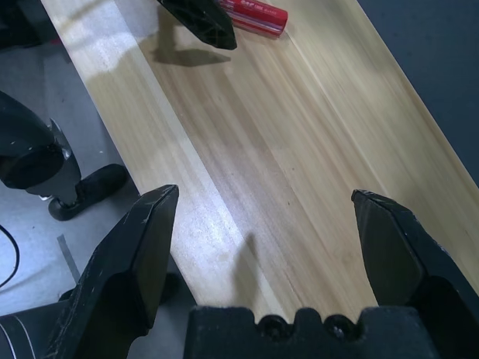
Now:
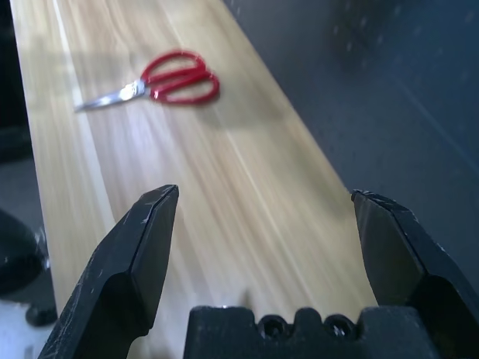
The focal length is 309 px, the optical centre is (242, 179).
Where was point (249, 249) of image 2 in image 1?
[295, 103]
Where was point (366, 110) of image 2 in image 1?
out of view
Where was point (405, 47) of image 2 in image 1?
out of view
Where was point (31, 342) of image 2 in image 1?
[61, 231]
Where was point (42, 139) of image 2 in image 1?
out of view
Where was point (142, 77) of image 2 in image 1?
out of view
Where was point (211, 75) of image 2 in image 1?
out of view
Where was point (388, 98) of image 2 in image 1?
out of view
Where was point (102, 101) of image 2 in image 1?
out of view
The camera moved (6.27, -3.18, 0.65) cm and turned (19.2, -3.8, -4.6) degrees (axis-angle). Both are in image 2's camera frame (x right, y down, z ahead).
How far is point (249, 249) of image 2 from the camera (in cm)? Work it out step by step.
Same point in image 1: (295, 103)
Lens distortion: small
Corrected for the turn = (295, 103) rotated by (-19.2, 3.8, 4.6) degrees = (317, 213)
Disparity in x = 317 - 249 = 68 px
Pixels from centre = 317 - 242 = 75 px
Depth = (focal length · move right - pixels from centre · move ahead) / disparity = (309 · 6.27 - 75 · 0.65) / 68 = (1937.43 - 48.75) / 68 = 1888.68 / 68 = 27.8 cm
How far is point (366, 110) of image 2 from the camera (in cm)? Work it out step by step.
Same point in image 1: out of view, so can't triangulate
Depth ≈ 28.6 cm
